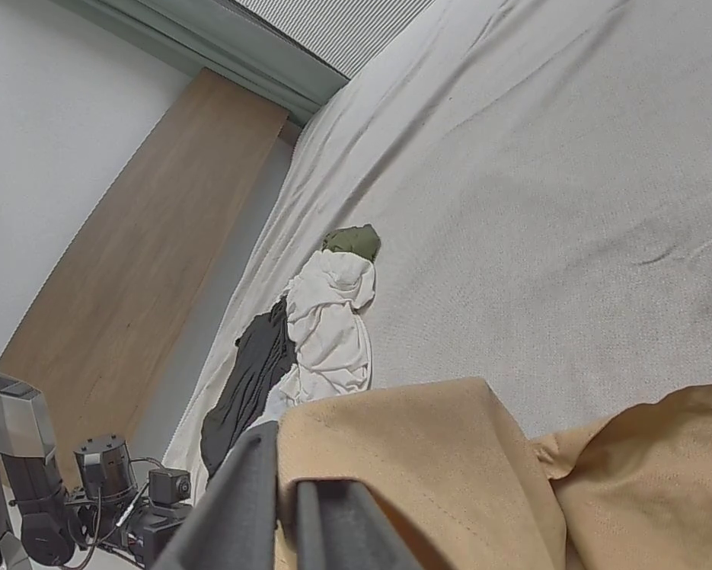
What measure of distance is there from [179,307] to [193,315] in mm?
58

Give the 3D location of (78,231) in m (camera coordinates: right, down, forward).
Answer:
(-0.810, -0.137, 0.970)

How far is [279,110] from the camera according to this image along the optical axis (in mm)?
1418

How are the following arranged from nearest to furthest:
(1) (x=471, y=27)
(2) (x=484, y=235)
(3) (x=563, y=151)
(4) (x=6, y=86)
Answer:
(3) (x=563, y=151)
(2) (x=484, y=235)
(1) (x=471, y=27)
(4) (x=6, y=86)

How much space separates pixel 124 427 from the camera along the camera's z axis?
87.6 cm

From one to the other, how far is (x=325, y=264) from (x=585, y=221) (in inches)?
15.45

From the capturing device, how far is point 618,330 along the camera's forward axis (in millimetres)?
261

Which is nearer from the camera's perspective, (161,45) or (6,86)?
(6,86)

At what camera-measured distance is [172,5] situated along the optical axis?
101.8cm

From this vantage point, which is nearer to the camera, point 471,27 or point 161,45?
point 471,27

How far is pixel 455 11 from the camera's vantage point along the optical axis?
0.761m

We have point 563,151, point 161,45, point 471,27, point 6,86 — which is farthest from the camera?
point 161,45

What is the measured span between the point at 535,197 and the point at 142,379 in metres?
0.975

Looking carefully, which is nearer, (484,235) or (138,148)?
(484,235)

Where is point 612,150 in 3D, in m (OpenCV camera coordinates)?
(0.235, -0.110, 0.317)

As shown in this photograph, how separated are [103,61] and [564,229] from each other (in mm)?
1562

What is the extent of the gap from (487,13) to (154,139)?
1.034m

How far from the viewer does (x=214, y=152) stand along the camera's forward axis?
1219mm

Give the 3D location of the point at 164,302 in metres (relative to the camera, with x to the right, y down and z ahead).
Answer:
(-0.523, 0.061, 1.013)

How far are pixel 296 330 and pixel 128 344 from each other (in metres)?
0.619

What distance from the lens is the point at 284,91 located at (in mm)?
1331

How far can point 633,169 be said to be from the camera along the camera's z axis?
0.292 metres

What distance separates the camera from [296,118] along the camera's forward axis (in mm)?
1452
